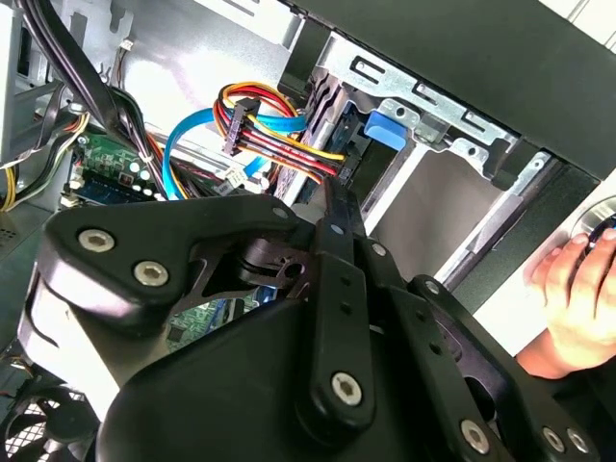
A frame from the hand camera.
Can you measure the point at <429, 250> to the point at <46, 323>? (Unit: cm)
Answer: 20.4 cm
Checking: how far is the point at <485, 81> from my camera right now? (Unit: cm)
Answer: 13.0 cm
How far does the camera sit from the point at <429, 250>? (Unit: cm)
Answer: 23.3 cm
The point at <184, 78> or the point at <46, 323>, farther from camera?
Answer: the point at <184, 78>
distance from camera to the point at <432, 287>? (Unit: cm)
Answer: 12.0 cm
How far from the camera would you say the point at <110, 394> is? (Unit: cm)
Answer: 6.4 cm
